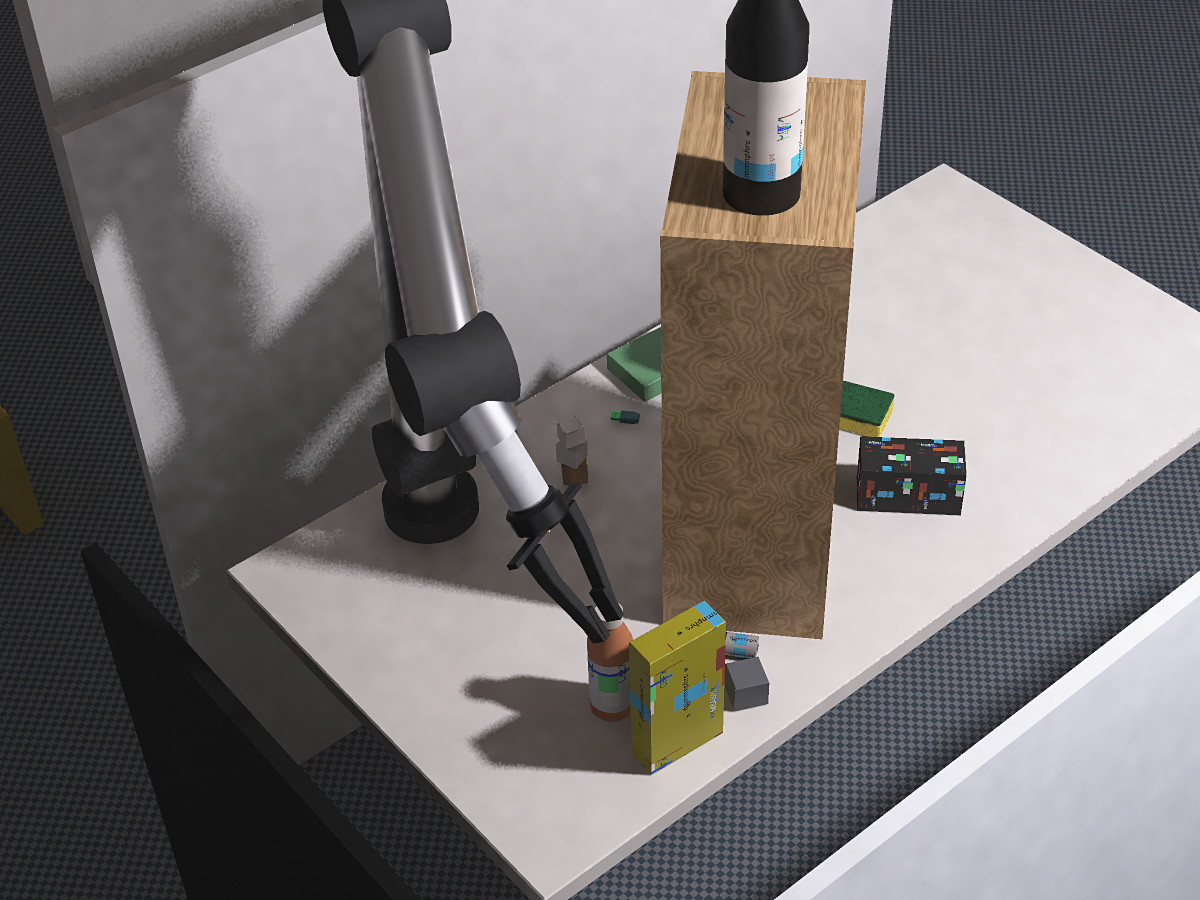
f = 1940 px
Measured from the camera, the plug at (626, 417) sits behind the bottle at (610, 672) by 40cm.
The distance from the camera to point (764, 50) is 174cm.
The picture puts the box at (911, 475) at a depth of 231cm.
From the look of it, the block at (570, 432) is 235cm from the camera.
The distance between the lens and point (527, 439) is 247cm.
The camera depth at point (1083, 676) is 182cm.
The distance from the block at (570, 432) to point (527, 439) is 13cm.
